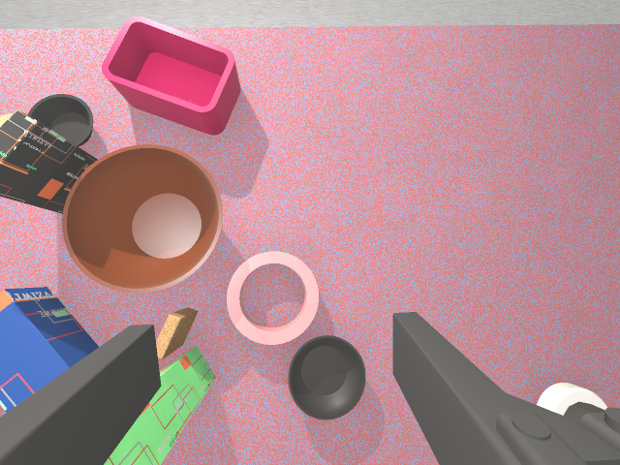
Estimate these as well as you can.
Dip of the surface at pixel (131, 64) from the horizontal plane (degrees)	90 deg
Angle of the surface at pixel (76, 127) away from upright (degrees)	90 deg
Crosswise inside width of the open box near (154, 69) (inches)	2.9 inches
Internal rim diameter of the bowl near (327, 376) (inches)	3.3 inches
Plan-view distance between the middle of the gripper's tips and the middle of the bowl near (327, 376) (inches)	4.0 inches
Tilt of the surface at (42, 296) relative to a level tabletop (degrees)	90 deg
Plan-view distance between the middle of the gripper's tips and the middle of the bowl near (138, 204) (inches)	6.3 inches
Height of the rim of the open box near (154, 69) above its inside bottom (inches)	1.8 inches
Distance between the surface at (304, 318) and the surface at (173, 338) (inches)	5.3 inches
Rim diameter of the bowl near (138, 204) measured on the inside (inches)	5.7 inches
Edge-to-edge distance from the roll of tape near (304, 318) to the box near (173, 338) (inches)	1.5 inches
